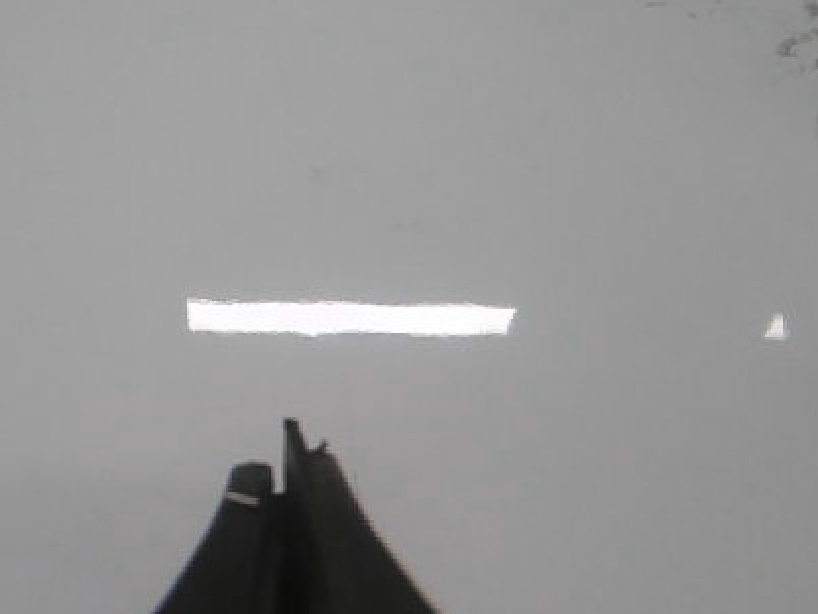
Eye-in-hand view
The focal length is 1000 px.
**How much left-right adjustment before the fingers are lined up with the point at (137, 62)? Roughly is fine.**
55 mm left

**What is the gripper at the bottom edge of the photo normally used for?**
Grasping and holding objects.

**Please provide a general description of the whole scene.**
A bright white horizontal strip with slightly uneven edges stands out near the middle of a largely empty view, and a small pale triangular patch appears to its right. Dark, tapering gripper fingers extend upward from the bottom edge. A few faint dark marks are visible in the upper right corner.

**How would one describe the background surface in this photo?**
The background is a plain, mostly uniform grey surface.

